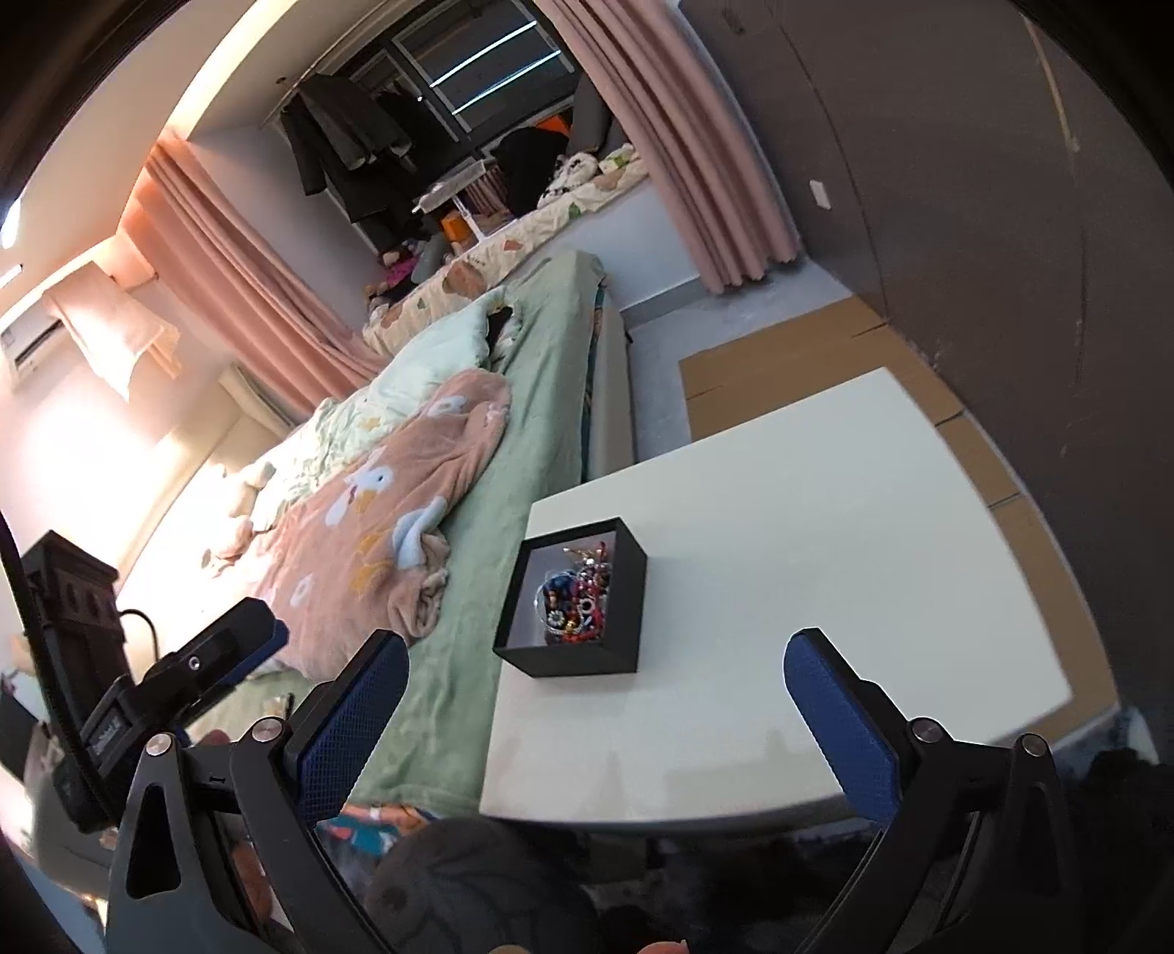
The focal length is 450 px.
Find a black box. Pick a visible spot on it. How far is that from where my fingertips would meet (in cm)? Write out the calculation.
Where the fingertips would meet: at (597, 630), depth ≈ 12.9 cm
Black box: at (564, 660), depth ≈ 33.1 cm
Ahead = object depth - fingertip depth = 33.1 - 12.9 = 20.2 cm
Right of the fingertips ≈ -2.4 cm
Down from the fingertips ≈ 8.2 cm
Total distance = √(ahead² + right² + down²) = √(20.2² + (-2.4)² + 8.2²) = 21.9 cm
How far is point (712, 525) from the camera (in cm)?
38.6
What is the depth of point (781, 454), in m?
0.390
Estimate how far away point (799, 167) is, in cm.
100.1
